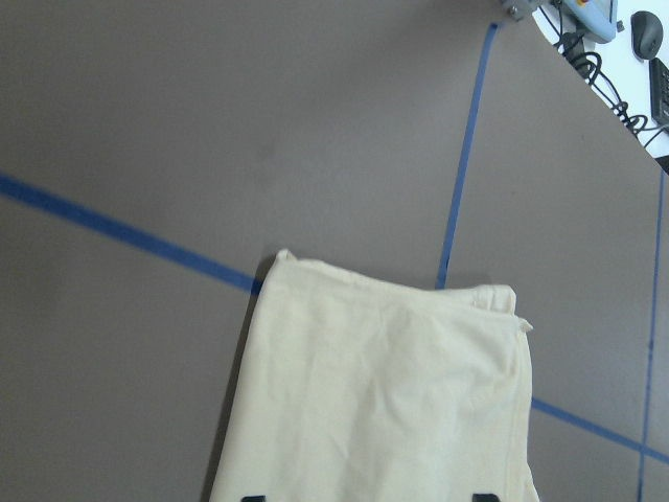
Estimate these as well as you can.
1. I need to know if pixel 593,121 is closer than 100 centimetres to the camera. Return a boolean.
True
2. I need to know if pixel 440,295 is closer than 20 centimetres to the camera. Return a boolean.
False
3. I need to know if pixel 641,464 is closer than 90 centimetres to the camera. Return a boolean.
True
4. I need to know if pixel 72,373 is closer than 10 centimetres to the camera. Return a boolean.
False
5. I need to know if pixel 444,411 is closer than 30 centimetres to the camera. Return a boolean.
False
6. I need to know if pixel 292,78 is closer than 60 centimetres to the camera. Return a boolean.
True
